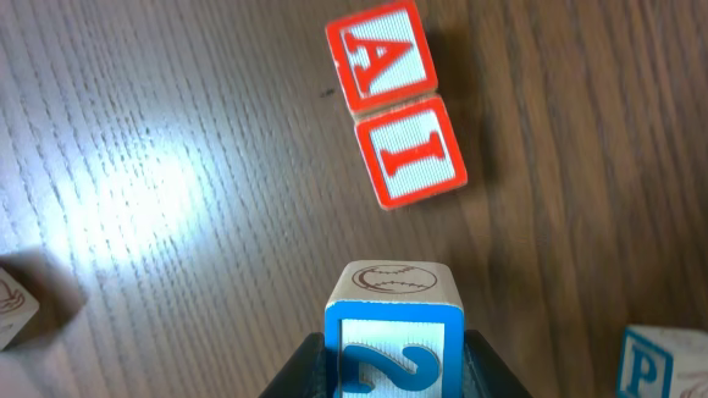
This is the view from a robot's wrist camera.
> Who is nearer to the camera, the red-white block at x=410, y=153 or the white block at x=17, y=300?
the red-white block
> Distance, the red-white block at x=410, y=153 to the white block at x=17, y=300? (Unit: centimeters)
16.5 centimeters
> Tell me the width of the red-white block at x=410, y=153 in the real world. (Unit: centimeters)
2.8 centimeters
